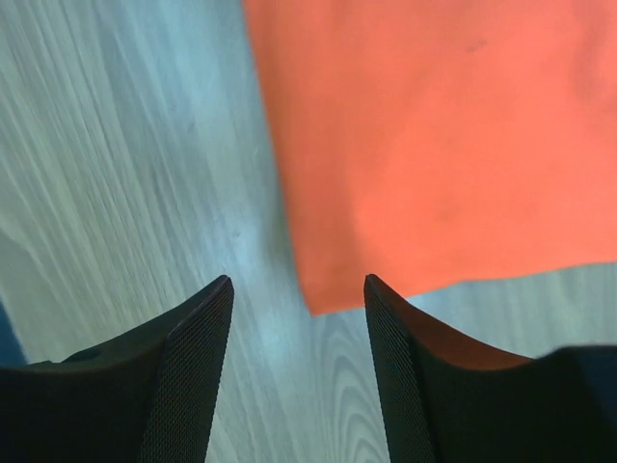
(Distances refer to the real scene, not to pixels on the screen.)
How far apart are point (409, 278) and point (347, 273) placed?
0.111ft

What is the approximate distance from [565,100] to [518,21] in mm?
44

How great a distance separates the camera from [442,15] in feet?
0.576

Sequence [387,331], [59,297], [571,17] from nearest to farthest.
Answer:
[387,331] → [571,17] → [59,297]

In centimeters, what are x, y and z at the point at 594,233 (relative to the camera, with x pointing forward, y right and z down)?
(20.1, 15.2, 0.0)

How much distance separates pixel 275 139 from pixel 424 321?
125 mm

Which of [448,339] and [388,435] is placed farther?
[388,435]

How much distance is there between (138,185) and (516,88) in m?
0.197

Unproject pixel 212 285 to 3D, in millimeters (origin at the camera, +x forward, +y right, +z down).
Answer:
(135, -35, 18)

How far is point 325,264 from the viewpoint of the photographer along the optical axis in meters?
0.205

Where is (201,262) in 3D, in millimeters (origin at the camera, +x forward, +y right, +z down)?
(212, -61, 16)

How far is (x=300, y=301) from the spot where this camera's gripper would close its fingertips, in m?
0.070

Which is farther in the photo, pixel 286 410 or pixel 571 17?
pixel 286 410

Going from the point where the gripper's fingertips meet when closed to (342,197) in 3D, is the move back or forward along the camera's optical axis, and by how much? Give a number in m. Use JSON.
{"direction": "forward", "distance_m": 0.046}

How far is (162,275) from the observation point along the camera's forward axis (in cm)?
21.4

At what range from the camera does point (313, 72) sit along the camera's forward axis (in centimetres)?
18.4

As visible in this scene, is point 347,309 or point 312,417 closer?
point 347,309

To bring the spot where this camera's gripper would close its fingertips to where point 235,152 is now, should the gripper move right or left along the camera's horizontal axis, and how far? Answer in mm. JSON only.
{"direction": "left", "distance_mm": 33}

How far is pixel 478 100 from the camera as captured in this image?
0.598 feet

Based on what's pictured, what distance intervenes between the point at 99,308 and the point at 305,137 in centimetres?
15.4

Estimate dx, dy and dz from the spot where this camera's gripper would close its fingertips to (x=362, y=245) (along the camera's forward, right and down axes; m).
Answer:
(0.052, 0.033, -0.013)

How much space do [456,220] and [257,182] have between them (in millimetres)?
105

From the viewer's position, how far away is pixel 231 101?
0.190 meters

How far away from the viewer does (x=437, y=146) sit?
0.188 m

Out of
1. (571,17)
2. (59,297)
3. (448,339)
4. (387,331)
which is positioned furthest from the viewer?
(59,297)

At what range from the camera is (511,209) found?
0.647ft

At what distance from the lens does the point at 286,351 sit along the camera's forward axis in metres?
0.225
